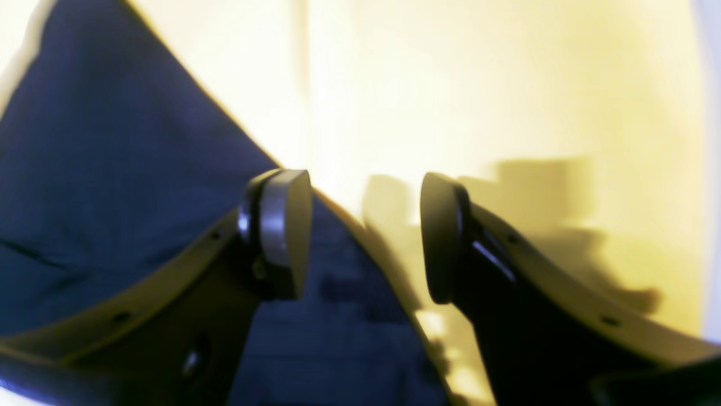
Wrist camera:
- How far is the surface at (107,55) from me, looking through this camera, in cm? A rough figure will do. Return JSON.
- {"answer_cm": 19}
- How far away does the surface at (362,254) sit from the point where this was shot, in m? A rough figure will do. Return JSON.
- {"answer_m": 0.18}
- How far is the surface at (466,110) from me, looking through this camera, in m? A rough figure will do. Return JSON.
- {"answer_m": 0.18}
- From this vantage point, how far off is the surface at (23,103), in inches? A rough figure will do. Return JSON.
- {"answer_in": 8}
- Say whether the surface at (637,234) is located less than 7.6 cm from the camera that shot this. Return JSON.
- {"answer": false}
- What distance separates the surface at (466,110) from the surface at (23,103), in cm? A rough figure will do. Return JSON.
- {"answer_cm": 28}
